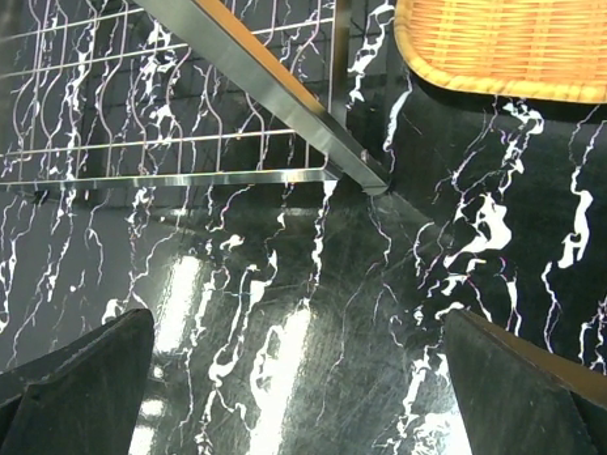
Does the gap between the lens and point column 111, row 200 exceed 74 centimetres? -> Nope
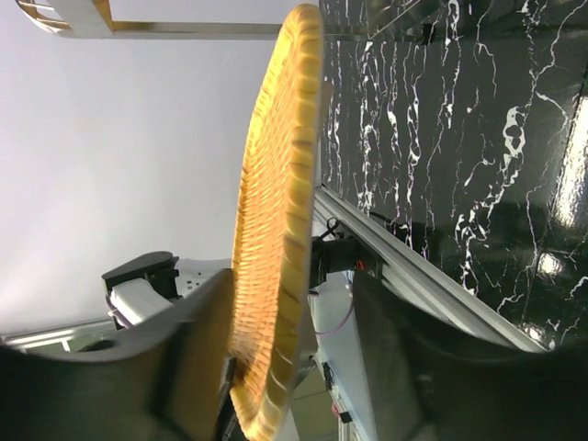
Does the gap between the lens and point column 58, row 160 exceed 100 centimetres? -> Nope
